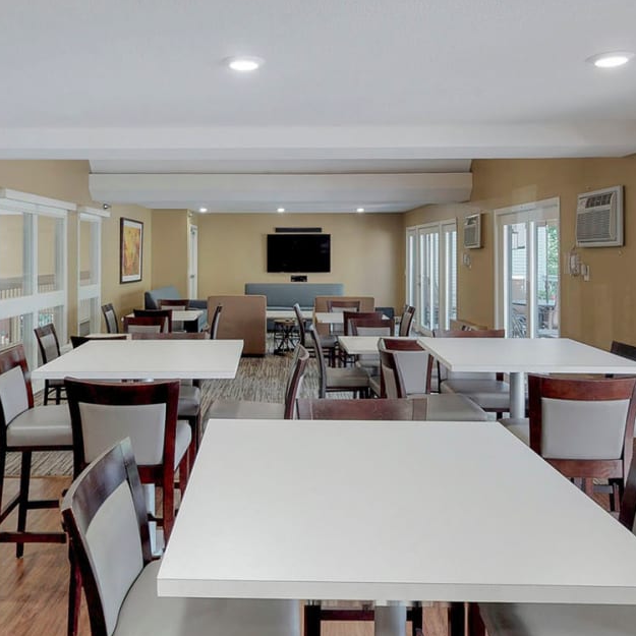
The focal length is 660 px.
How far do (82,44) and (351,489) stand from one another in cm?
197

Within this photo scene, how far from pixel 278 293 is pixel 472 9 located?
33.3 feet

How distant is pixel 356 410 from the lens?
234 centimetres

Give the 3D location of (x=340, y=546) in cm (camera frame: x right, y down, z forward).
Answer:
(4, 42, 125)

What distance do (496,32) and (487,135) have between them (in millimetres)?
1793

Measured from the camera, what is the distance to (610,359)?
3.29 m

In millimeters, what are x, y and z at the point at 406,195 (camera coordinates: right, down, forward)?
(1060, -1497, 8071)

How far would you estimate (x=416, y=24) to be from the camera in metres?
2.35

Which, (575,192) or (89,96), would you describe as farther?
(575,192)

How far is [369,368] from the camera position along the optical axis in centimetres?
498

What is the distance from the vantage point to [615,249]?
4.75 m

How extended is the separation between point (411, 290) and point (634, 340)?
7.15 metres

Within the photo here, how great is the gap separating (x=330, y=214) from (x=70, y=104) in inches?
357

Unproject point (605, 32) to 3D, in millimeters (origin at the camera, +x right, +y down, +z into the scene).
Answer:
(1058, -1062, 2487)

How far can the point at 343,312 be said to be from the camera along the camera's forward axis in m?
6.60

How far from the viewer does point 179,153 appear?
166 inches

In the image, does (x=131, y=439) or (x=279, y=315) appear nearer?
(x=131, y=439)

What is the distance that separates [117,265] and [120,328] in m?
0.95

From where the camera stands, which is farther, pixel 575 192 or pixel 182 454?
pixel 575 192

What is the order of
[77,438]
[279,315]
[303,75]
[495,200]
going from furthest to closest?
1. [279,315]
2. [495,200]
3. [303,75]
4. [77,438]

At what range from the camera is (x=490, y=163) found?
7.18 m

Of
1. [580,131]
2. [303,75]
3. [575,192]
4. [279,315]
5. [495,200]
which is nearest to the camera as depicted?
[303,75]

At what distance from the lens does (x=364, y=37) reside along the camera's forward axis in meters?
2.47
